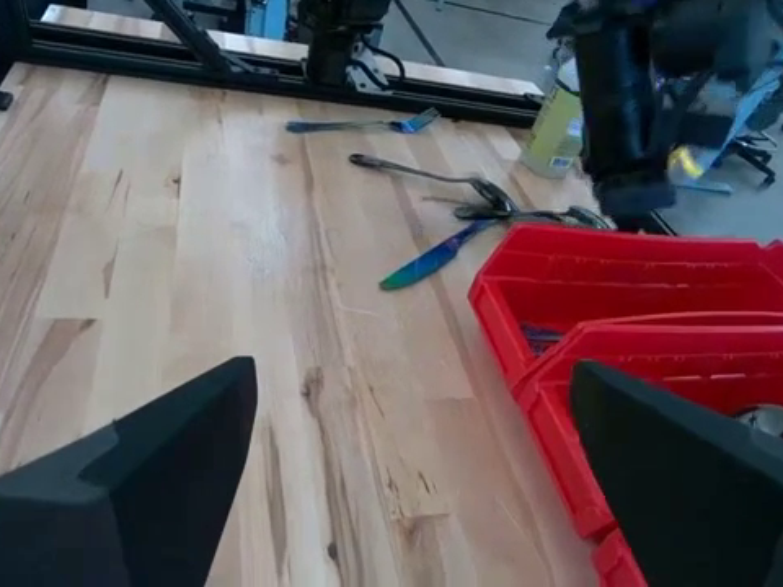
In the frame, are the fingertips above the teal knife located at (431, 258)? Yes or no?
No.
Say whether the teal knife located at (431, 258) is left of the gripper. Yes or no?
No.
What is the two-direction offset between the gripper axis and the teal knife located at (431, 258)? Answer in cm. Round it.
Right: 5 cm / down: 9 cm.
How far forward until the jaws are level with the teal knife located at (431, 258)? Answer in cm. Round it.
38 cm.
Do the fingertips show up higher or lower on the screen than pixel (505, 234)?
Lower.
